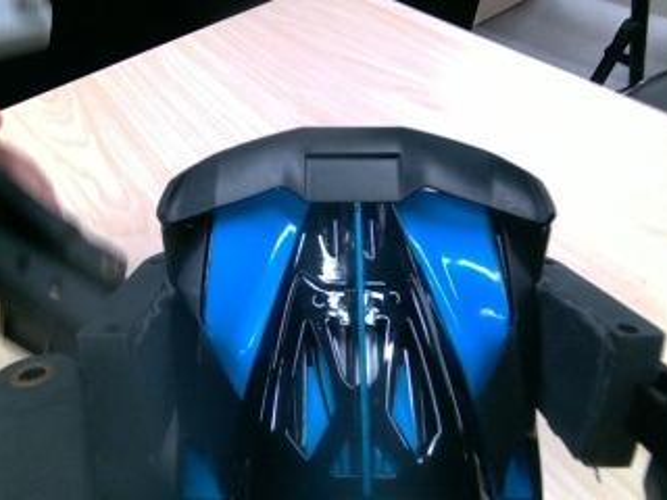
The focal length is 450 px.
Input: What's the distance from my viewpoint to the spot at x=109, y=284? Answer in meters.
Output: ~0.121 meters
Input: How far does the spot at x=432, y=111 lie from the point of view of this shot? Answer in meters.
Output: ~0.357 meters
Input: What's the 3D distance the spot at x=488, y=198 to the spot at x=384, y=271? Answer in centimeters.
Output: ~2.1 centimeters
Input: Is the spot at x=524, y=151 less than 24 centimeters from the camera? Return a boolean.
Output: false
